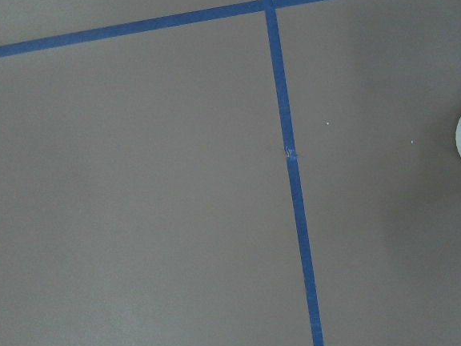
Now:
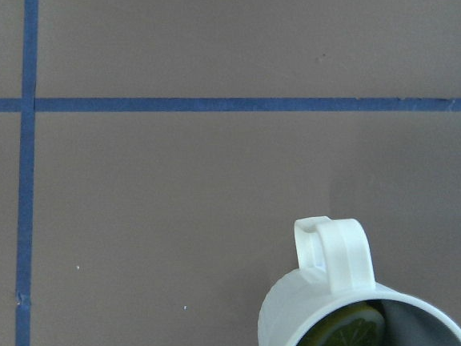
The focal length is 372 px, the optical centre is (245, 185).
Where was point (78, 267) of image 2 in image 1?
[326, 123]
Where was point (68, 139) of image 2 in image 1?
[304, 26]
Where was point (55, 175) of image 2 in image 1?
[299, 56]
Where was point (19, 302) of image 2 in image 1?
[288, 155]
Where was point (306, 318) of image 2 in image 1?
out of view
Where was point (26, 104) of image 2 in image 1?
[267, 3]
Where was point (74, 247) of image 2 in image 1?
[321, 109]
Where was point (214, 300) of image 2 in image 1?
[431, 134]
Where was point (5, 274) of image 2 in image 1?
[274, 136]
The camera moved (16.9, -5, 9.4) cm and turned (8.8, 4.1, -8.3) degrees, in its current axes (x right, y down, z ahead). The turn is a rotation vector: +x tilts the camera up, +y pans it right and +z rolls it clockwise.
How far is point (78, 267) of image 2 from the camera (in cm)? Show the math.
Match in image 1: (326, 123)
Lens distortion: small
Corrected for the turn = (326, 123) rotated by (-8.8, -4.1, 8.3) degrees = (302, 191)
Shift in x = 302 − 78 = 224 px
Pixels from centre = 302 − 245 = 57 px
Depth = (focal length × move right − pixels from centre × move ahead) / shift = (372 × 16.9 − 57 × 9.4) / 224 = (6286.8 − 535.8) / 224 = 5751 / 224 = 25.7 cm
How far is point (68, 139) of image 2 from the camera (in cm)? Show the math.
Match in image 1: (304, 26)
Lens distortion: small
Corrected for the turn = (304, 26) rotated by (-8.8, -4.1, 8.3) degrees = (292, 98)
Shift in x = 292 − 68 = 224 px
Pixels from centre = 292 − 245 = 47 px
Depth = (focal length × move right − pixels from centre × move ahead) / shift = (372 × 16.9 − 47 × 9.4) / 224 = (6286.8 − 441.8) / 224 = 5845 / 224 = 26.1 cm
